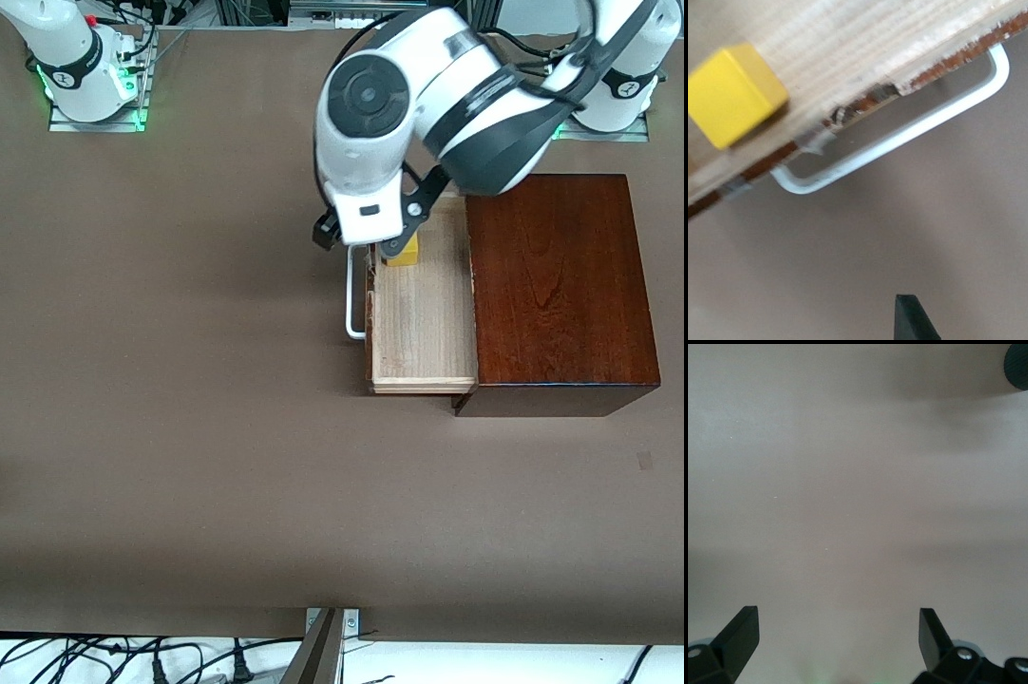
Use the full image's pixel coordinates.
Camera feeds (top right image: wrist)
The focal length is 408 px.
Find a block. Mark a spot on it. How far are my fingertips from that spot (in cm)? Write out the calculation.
Where the fingertips would meet: pixel (775, 304), depth ~ 16.4 cm
Block: pixel (729, 93), depth ~ 25.6 cm
Forward = object depth - fingertip depth = 25.6 - 16.4 = 9.2 cm
Right of the fingertips ~ -3.5 cm
Down from the fingertips ~ -9.8 cm
Total distance = sqrt(forward**2 + right**2 + down**2) = sqrt(9.2**2 + (-3.5)**2 + (-9.8)**2) = 13.9 cm
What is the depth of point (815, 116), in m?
0.247
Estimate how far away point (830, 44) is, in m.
0.283
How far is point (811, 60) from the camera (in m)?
0.288
